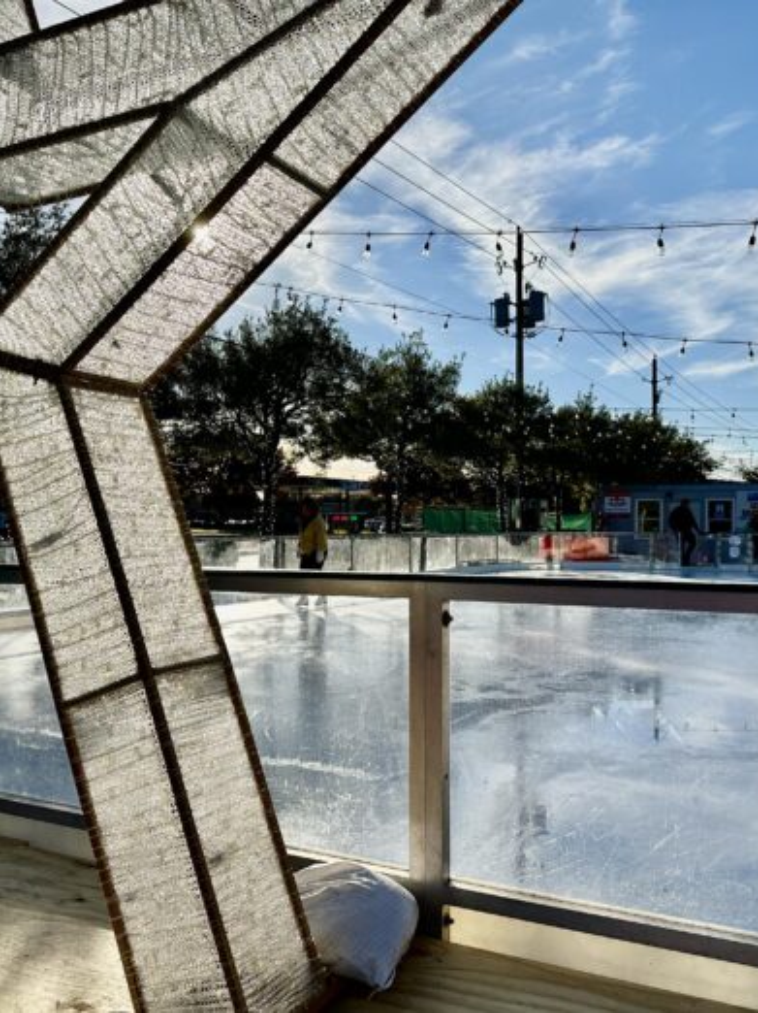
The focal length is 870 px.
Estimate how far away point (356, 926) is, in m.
1.777
